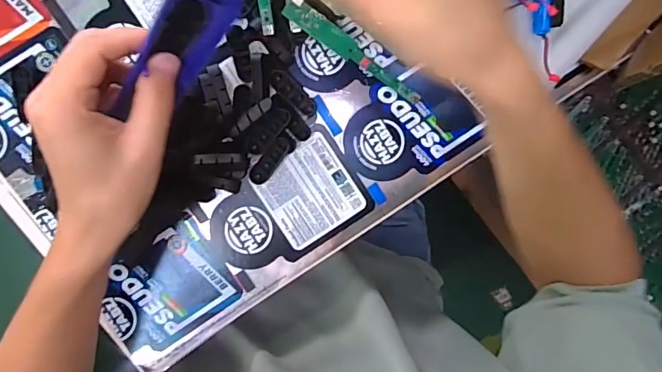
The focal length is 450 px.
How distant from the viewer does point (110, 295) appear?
40.3 centimetres

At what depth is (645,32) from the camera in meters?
0.420

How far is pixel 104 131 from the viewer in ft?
0.855

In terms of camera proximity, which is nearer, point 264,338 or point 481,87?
point 481,87

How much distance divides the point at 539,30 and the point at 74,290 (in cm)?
39.9

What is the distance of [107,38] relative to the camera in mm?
260

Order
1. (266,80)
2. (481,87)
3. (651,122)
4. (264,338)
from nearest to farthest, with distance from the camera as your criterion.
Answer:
(481,87) → (266,80) → (264,338) → (651,122)

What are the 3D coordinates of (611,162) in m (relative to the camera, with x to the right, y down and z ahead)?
(0.499, -0.042, 0.809)

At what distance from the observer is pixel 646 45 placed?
410 mm

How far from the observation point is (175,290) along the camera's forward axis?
41.4 centimetres

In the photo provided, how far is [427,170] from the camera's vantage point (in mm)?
419

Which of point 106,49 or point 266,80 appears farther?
point 266,80

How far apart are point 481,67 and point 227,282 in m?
0.288

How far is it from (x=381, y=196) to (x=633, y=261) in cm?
19.9

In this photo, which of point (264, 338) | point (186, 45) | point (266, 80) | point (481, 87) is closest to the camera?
point (481, 87)

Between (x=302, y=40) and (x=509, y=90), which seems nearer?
(x=509, y=90)

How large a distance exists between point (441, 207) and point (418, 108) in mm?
873

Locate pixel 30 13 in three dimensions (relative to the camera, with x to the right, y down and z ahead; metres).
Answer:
(-0.255, -0.146, 0.385)

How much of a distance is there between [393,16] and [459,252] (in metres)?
1.083

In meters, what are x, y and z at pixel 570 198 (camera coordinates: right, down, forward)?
(0.155, 0.008, 0.294)

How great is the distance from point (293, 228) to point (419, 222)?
323mm

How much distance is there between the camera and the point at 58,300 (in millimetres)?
291

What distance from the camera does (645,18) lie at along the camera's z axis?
42.1 centimetres
